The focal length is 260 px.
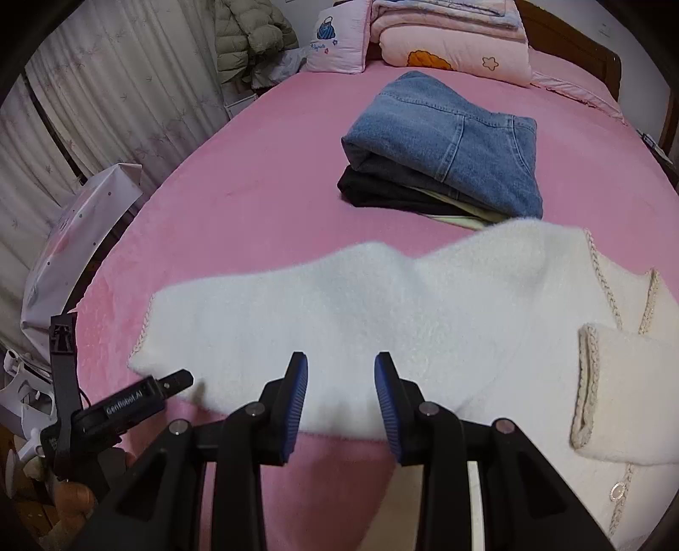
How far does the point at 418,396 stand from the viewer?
0.291ft

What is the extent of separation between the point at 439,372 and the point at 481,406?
4.8 cm

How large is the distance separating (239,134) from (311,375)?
695mm

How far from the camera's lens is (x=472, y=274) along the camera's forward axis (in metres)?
0.239

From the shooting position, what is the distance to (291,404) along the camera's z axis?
0.283 feet

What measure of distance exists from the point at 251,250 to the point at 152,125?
1.486 m

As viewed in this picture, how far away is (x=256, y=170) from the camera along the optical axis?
45.6 cm

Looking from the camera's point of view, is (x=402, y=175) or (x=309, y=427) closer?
(x=309, y=427)

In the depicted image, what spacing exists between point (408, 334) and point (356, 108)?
61.0 centimetres

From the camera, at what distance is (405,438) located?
71mm

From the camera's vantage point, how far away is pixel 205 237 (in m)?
0.382

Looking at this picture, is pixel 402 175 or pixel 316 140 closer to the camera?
pixel 402 175

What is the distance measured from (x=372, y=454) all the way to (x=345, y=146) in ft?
1.112

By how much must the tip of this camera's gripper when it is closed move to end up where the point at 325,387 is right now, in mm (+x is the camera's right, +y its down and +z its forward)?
(-14, 46, 84)

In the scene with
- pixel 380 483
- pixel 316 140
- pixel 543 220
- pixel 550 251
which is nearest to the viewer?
pixel 380 483

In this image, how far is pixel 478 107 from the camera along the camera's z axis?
321mm

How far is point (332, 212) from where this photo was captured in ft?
1.142

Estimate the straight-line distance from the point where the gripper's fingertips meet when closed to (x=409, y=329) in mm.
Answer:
104

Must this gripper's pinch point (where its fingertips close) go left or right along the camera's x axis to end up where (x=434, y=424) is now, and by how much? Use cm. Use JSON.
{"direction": "right", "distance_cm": 2.9}

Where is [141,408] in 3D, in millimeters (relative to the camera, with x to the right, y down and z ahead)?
(-171, 100, 157)

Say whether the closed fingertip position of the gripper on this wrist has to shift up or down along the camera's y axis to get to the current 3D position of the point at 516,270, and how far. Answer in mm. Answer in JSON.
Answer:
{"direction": "up", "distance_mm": 59}

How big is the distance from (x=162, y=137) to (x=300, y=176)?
140.6 centimetres

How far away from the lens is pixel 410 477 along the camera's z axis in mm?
170

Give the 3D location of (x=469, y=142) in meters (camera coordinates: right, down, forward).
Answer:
(0.190, -0.220, 0.301)

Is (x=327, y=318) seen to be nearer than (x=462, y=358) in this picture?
No

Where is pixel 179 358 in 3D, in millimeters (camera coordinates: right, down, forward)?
(-196, 82, 265)

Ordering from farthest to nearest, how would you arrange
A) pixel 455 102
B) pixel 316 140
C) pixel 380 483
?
pixel 316 140, pixel 455 102, pixel 380 483
